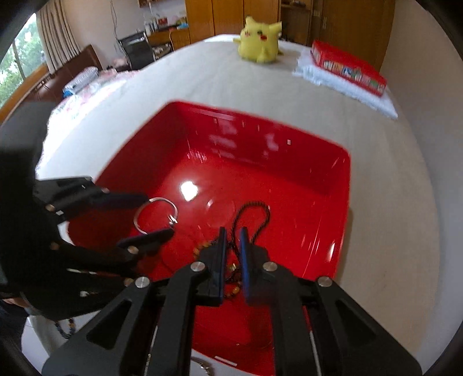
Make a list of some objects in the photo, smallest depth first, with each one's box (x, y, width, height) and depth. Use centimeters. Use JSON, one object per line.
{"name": "red plastic tray", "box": [69, 102, 281, 274], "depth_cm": 24.8}
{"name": "red box", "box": [312, 40, 75, 56], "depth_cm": 35.0}
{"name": "white towel", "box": [293, 48, 105, 71], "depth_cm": 39.1}

